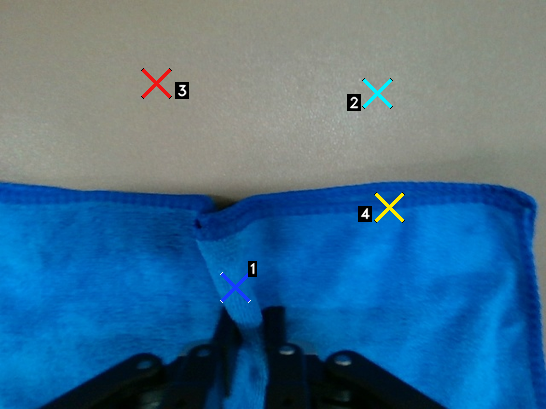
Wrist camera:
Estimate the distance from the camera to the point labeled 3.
about 0.136 m

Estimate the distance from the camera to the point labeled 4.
about 0.142 m

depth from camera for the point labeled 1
about 0.132 m

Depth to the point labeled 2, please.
about 0.138 m

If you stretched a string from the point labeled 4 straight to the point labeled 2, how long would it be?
about 0.048 m

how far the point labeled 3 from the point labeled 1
about 0.090 m

